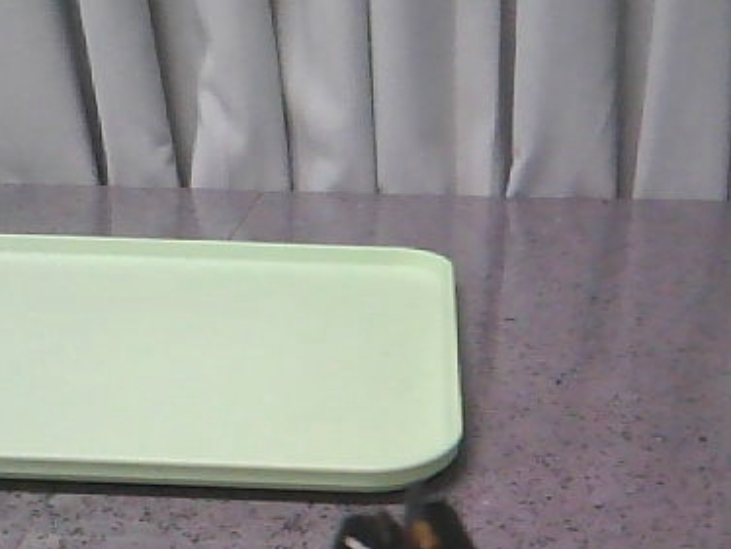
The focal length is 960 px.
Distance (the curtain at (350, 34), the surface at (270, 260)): 23.8cm
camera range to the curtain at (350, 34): 73.2cm
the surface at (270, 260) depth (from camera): 57.3cm
